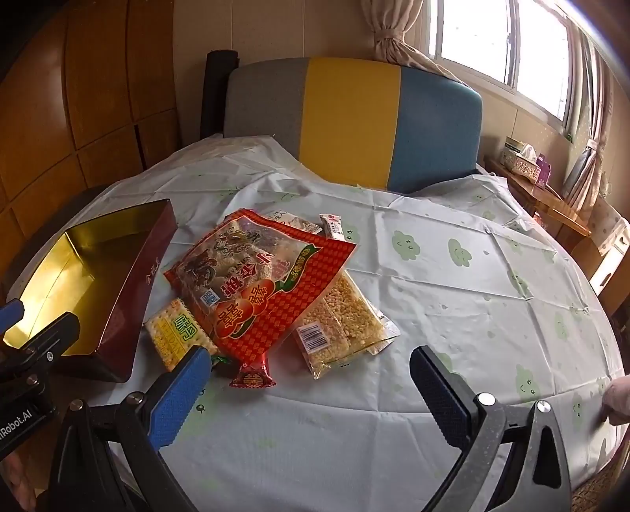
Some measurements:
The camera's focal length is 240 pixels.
Input: How far do you reckon point 223,336 is from point 188,364 in centimeters? Round it.
Output: 11
Input: How far do you reckon point 348,119 is from point 344,232 in centimeters? Round it.
Output: 72
Input: How far do you reckon point 223,319 is from point 258,187 in centimeters? Round it.
Output: 31
Input: Which one is closer to the lens, point 188,364 or point 160,146, in this image?
Output: point 188,364
Input: the depth at point 344,232 in centimeters? Round it.
Output: 35
Input: Is point 348,119 set back farther from the camera than point 223,319?
Output: yes
Input: What's the depth of point 258,187 in this frame in centimeters? Round it.
Output: 43
Input: Camera-to-point 223,336 range in centimeters? Round it.
Output: 19
